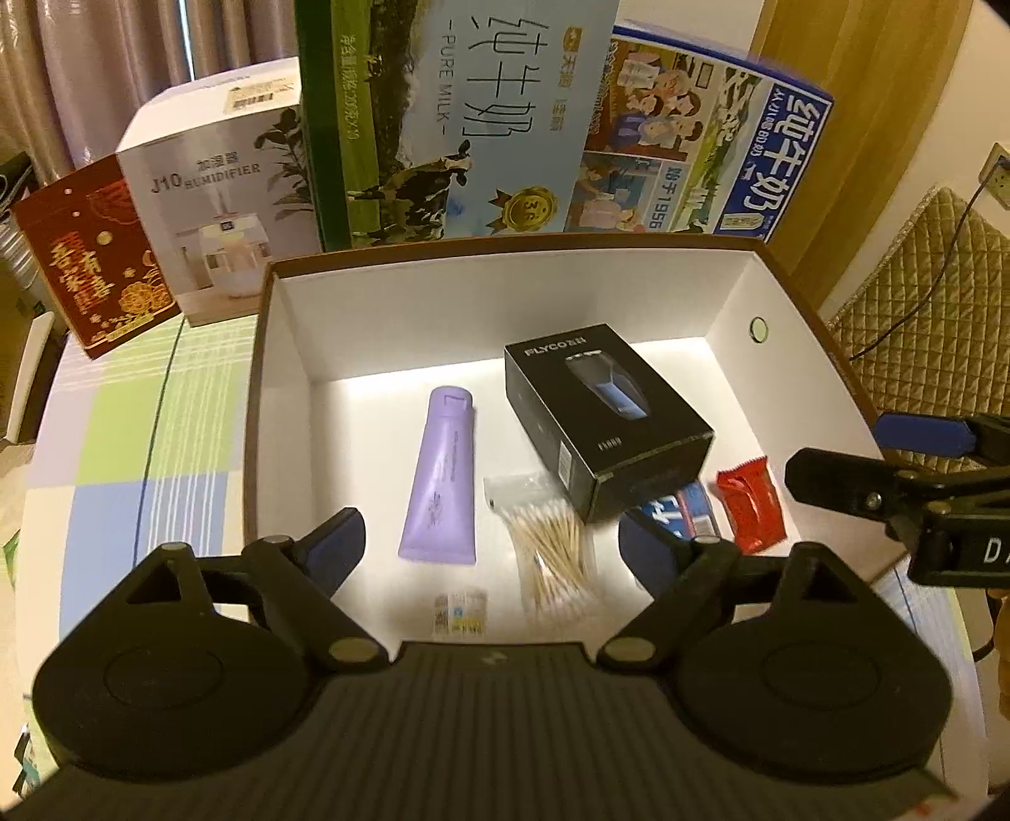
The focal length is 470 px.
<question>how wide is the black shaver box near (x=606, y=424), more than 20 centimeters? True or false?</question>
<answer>false</answer>
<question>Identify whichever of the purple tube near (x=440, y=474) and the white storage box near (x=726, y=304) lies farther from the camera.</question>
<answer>the white storage box</answer>
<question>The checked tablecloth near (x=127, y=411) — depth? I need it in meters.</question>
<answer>approx. 0.297 meters</answer>
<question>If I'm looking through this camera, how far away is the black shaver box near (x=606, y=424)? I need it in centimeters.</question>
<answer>approx. 24.9 centimeters</answer>
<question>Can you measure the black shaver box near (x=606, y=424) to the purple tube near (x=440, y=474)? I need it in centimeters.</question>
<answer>approx. 10.3 centimeters</answer>
